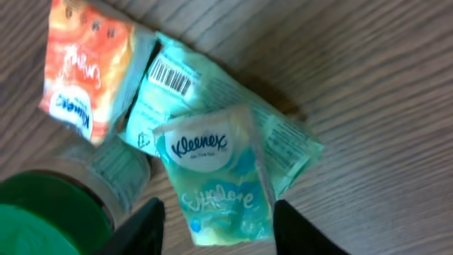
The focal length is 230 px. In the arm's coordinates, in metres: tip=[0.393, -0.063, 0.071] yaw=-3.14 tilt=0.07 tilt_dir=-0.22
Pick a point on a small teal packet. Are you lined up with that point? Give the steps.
Small teal packet: pixel (208, 144)
Going straight down, the gripper lands at: (227, 179)
Offset right in the image ≈ -0.010 m
Offset up in the image ≈ 0.017 m
Image right, in the arm's axes = (cos(yaw), sin(yaw)) = (cos(-3.14), sin(-3.14)) = (-1.000, -0.002)
Image up, in the arm's axes = (-sin(yaw), cos(yaw)) = (0.002, -1.000)
Move = offset right * image right + offset up * image up = -0.010 * (-1.000, -0.002) + 0.017 * (0.002, -1.000) = (0.010, -0.017) m
New position = tip + move = (0.393, -0.063) + (0.010, -0.017) = (0.403, -0.080) m
Distance to move = sqrt(0.010^2 + (-0.017)^2) = 0.01972 m
Lined up (within 0.02 m)? 0.01972 < 0.02, so yes
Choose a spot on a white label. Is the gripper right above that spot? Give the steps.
White label: pixel (69, 109)
Going straight down, the gripper lands at: (227, 179)
Offset right in the image ≈ -0.098 m
Offset up in the image ≈ 0.024 m
Image right, in the arm's axes = (cos(yaw), sin(yaw)) = (cos(-3.14), sin(-3.14)) = (-1.000, -0.002)
Image up, in the arm's axes = (-sin(yaw), cos(yaw)) = (0.002, -1.000)
Move = offset right * image right + offset up * image up = -0.098 * (-1.000, -0.002) + 0.024 * (0.002, -1.000) = (0.098, -0.024) m
New position = tip + move = (0.393, -0.063) + (0.098, -0.024) = (0.491, -0.087) m
Distance to move = sqrt(0.098^2 + (-0.024)^2) = 0.101 m
Lined up (within 0.02 m)? 0.101 >= 0.02, so no
